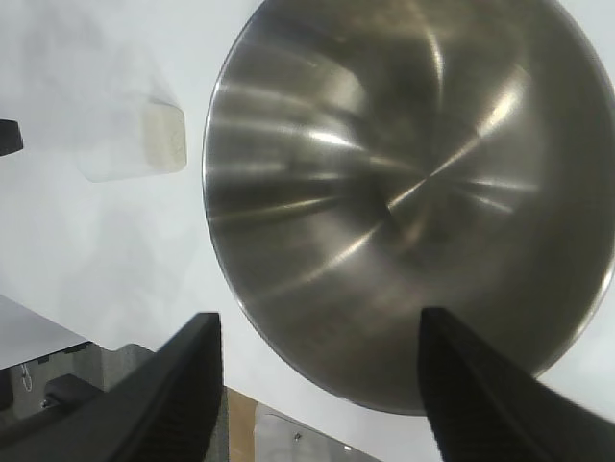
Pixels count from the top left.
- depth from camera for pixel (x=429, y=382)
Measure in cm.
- Pixel (x=429, y=382) sits about 11.2 cm away.
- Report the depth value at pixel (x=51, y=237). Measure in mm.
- I'd say 493 mm.
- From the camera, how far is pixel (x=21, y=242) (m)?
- Close to 0.523 m.
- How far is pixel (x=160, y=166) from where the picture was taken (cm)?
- The depth is 37.9 cm.
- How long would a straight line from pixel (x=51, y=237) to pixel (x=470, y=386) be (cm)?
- Best guess: 49.6 cm.
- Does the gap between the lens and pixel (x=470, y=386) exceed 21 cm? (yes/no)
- no
